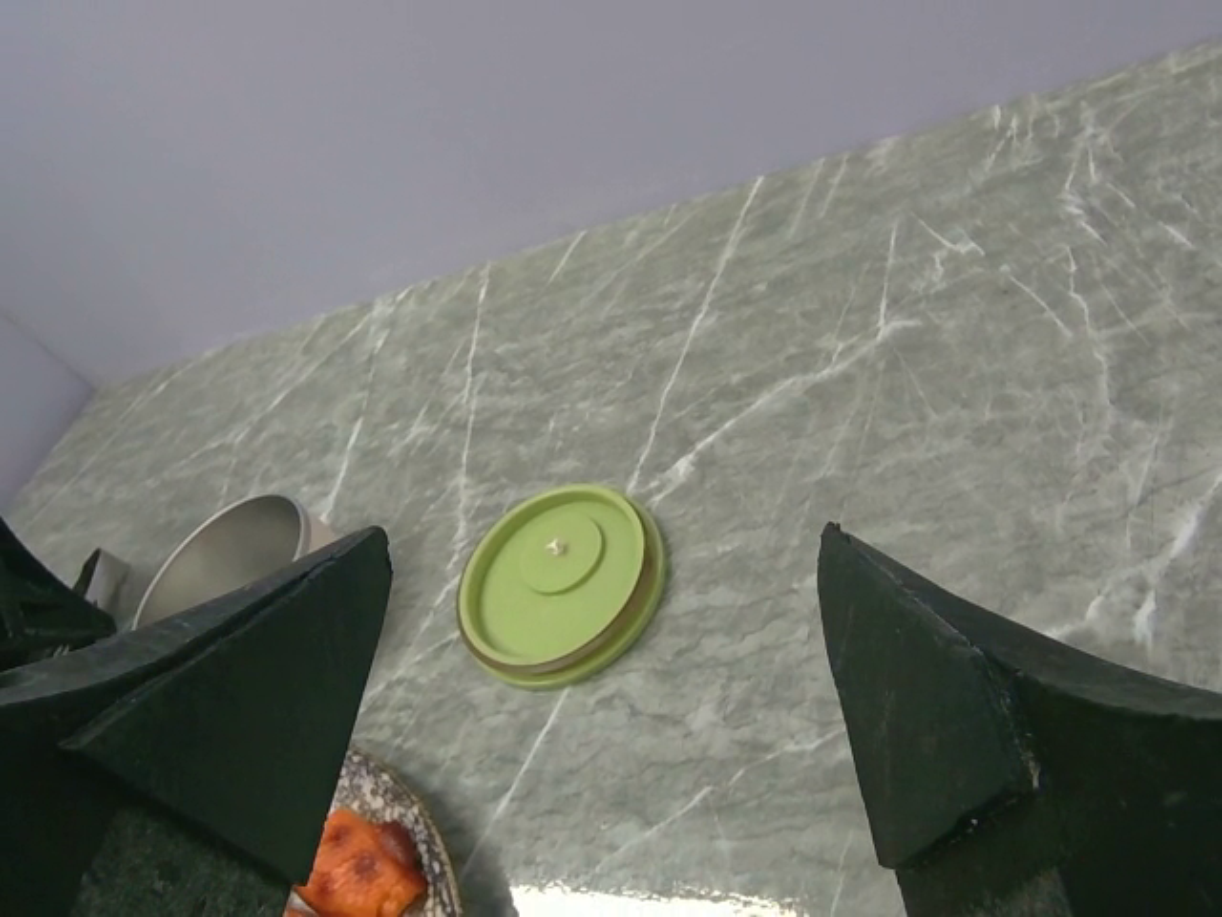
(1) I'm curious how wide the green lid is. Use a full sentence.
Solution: From the image, the width of the green lid is estimated at 107 mm.
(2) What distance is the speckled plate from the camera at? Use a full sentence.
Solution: The camera sees the speckled plate at a depth of 340 mm.
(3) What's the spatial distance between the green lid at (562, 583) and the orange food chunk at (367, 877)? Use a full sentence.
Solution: The direct distance between the green lid at (562, 583) and the orange food chunk at (367, 877) works out to 149 mm.
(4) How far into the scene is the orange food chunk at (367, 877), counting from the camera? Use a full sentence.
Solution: The distance from the camera to the orange food chunk at (367, 877) comes out to 300 mm.
